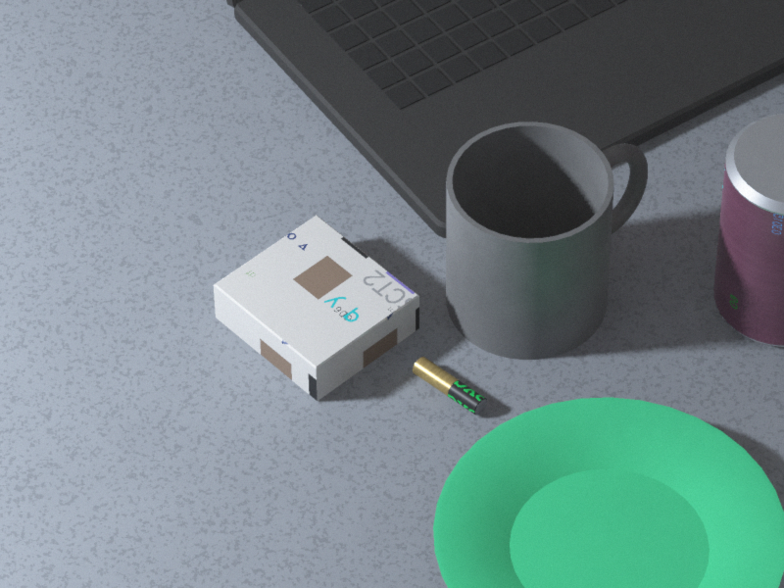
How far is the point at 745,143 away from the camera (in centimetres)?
180.1

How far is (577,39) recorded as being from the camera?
2.00 metres

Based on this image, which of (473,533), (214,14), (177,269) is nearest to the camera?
(473,533)

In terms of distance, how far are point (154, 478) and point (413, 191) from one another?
0.23m

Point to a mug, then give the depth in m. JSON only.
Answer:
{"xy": [533, 200], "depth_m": 1.879}

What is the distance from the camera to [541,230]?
1.90 m

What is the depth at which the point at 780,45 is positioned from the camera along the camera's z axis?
1990 millimetres

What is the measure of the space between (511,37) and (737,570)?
0.40 metres

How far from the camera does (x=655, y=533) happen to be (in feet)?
5.79

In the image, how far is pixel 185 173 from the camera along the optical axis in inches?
76.48

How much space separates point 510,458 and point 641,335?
0.12 meters

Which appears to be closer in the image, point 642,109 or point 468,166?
point 468,166

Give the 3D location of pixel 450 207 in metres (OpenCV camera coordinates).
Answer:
(0.030, -0.045, 1.805)

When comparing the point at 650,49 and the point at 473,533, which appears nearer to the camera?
the point at 473,533

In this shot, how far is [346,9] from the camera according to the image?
201.2 centimetres

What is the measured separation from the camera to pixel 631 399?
180.9cm

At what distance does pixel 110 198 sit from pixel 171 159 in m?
0.04

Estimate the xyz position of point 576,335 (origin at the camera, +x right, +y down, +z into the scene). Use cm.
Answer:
(9.8, 2.2, 184.6)
